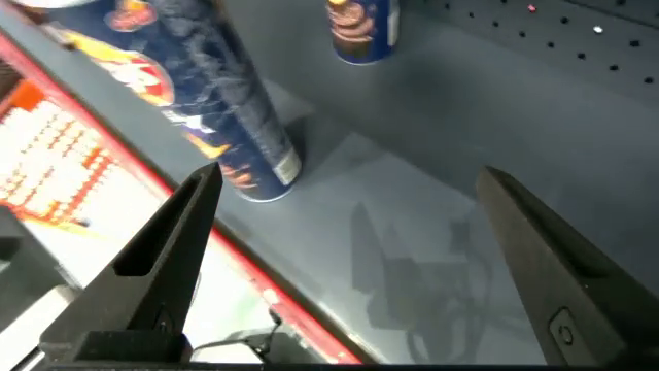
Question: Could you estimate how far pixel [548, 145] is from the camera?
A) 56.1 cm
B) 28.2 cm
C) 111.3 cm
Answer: B

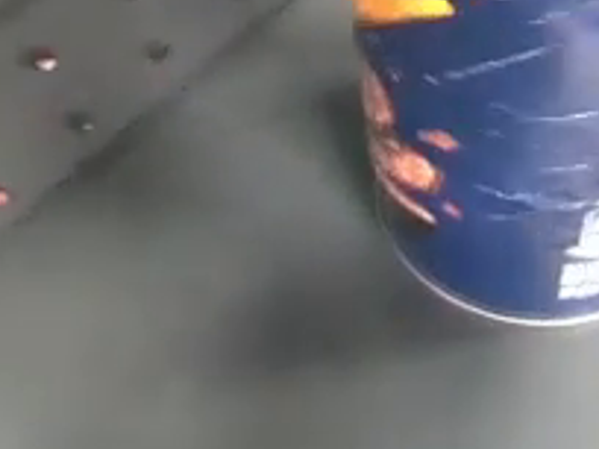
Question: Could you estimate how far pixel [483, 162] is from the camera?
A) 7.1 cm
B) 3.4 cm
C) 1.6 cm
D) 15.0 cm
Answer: D

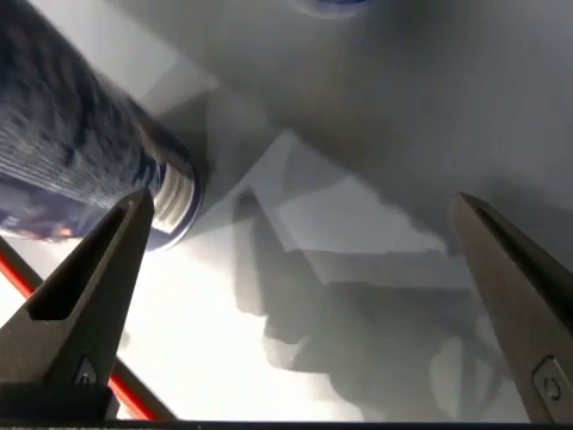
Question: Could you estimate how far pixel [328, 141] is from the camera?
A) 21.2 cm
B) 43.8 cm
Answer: A

